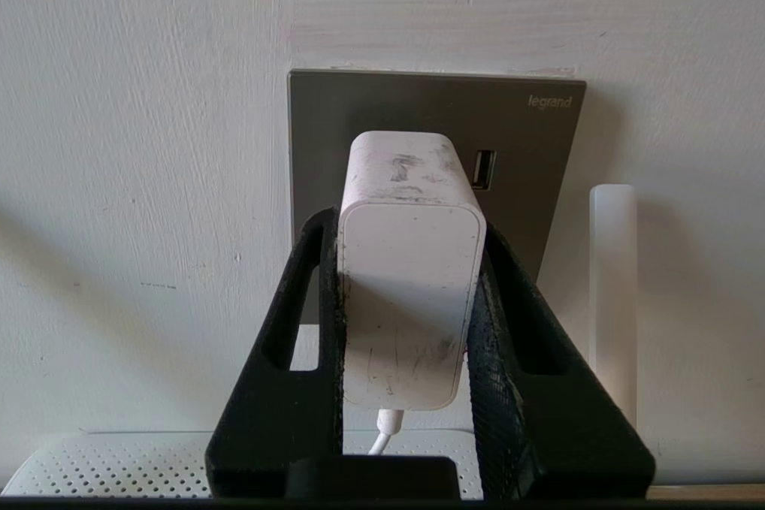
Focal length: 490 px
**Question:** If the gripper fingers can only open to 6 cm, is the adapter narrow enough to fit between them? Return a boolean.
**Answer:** true

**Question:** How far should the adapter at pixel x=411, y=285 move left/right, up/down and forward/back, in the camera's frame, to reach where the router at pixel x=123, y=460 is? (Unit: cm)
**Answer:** left: 11.2 cm, down: 8.4 cm, forward: 10.5 cm

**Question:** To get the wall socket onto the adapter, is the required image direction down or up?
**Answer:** down

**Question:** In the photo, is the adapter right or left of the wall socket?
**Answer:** left

